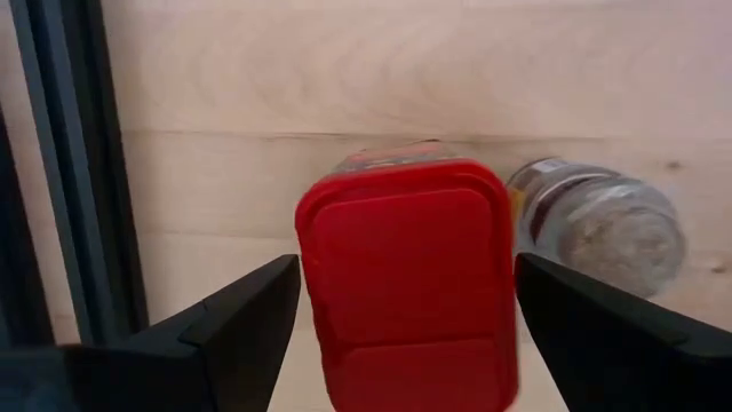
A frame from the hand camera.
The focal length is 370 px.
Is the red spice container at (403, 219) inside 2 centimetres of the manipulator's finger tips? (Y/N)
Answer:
N.
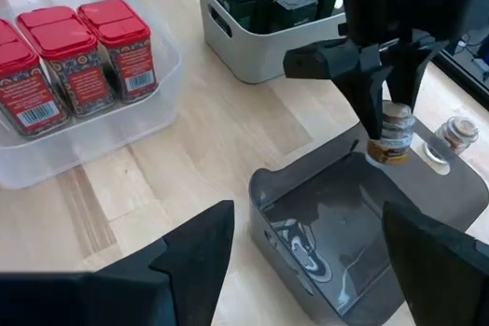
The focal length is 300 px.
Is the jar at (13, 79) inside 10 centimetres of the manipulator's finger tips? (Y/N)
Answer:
N.
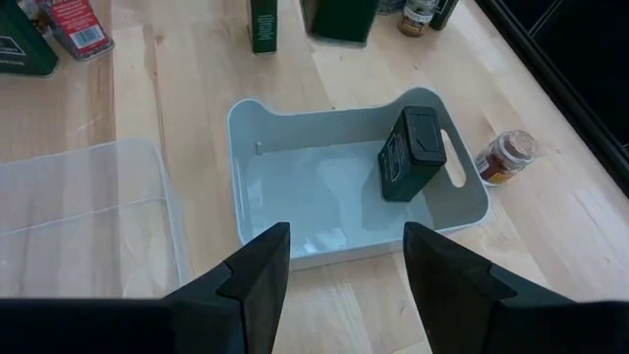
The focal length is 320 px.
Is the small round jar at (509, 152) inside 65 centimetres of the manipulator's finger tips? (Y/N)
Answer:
Y.
